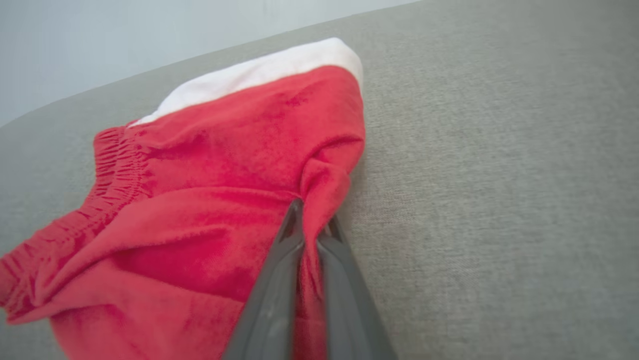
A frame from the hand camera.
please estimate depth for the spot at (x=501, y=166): 4.8 inches
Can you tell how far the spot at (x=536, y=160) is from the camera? 4.8 inches
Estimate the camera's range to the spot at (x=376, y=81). 7.2 inches
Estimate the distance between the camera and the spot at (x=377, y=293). 4.1 inches
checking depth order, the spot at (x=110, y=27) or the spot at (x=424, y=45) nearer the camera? the spot at (x=424, y=45)
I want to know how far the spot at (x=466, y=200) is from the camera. 4.6 inches
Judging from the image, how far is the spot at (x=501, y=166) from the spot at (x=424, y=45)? 5.4 inches
